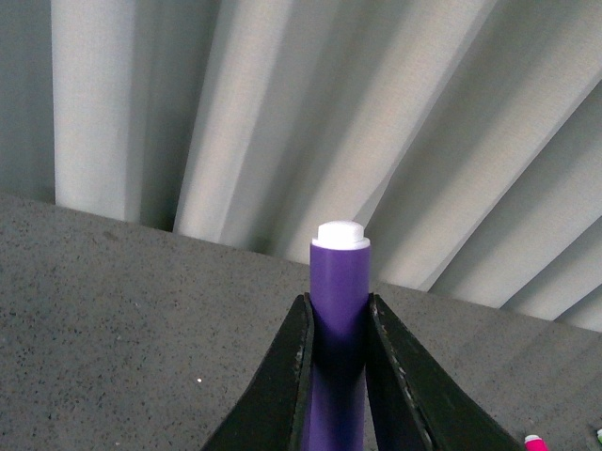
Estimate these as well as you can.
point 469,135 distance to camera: 15 inches
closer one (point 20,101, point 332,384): point 332,384
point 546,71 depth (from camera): 13 inches
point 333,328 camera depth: 3 inches
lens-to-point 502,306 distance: 21 inches
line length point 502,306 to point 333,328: 21 inches
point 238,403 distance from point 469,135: 15 inches
